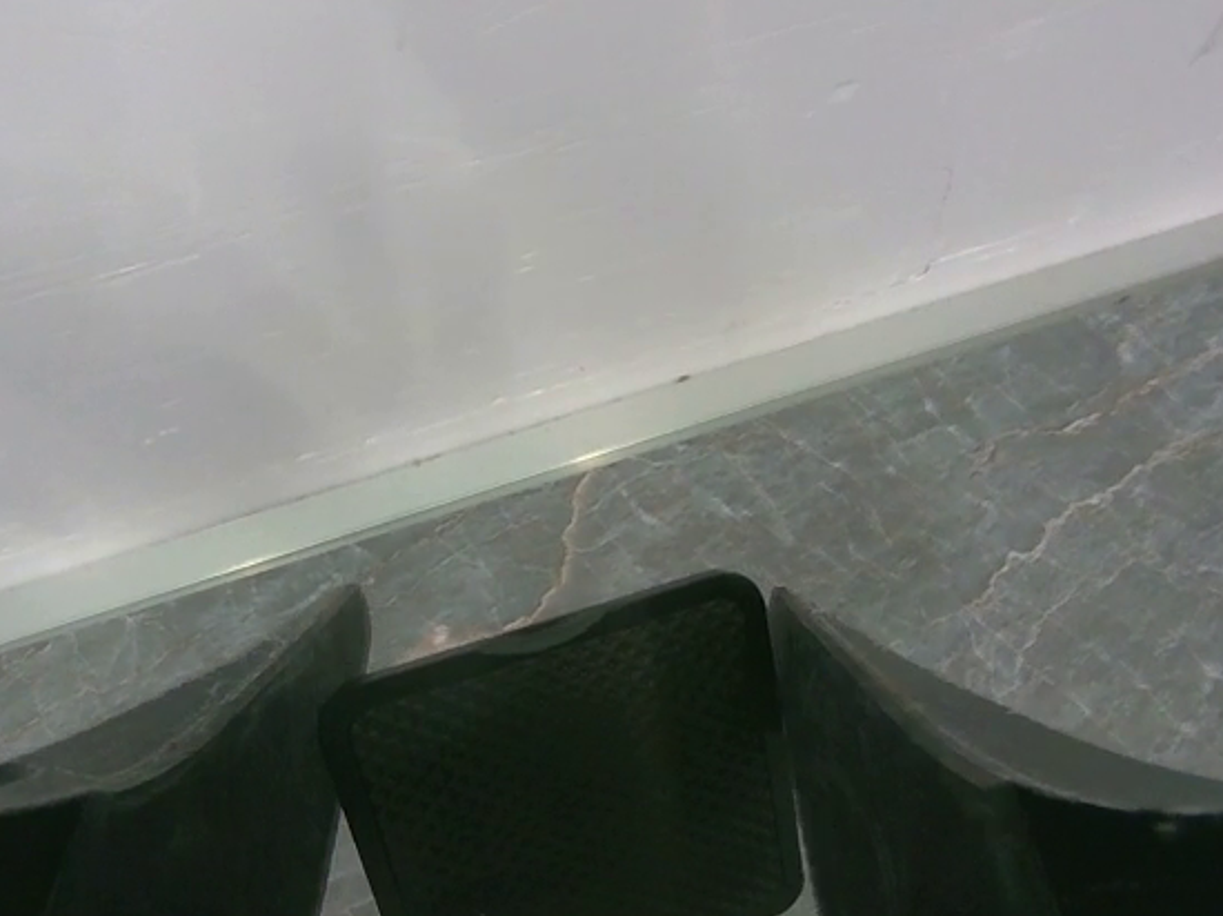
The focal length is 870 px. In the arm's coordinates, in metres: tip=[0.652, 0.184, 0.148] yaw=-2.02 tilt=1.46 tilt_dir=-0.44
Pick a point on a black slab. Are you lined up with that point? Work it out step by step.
Black slab: pixel (561, 819)
Spot straight below the gripper: (606, 798)
Offset right in the picture ≈ -0.001 m
Offset up in the picture ≈ -0.035 m
Picture right, in the arm's axes = (cos(yaw), sin(yaw)) = (cos(-2.02), sin(-2.02)) = (-0.434, -0.901)
Picture up, in the arm's axes = (-sin(yaw), cos(yaw)) = (0.901, -0.434)
Move = offset right × picture right + offset up × picture up = -0.001 × (-0.434, -0.901) + (-0.035) × (0.901, -0.434) = (-0.031, 0.016) m
Target = tip + move = (0.652, 0.184) + (-0.031, 0.016) = (0.621, 0.200) m
Length of the move = √((-0.031)² + 0.016²) = 0.035 m
Lined up (within 0.02 m)? 0.035 ≥ 0.02, so no
